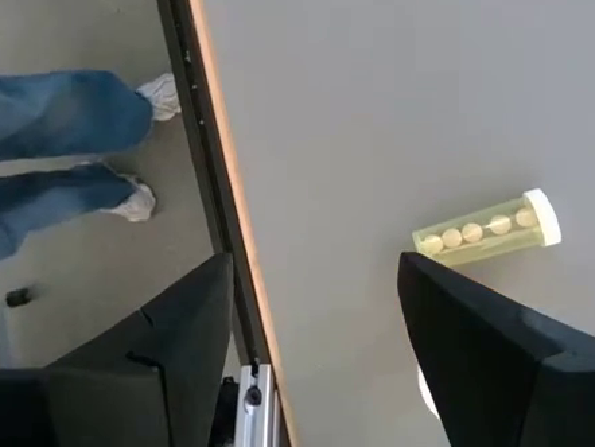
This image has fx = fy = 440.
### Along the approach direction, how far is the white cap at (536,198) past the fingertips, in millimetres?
95

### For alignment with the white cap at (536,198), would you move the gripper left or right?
right

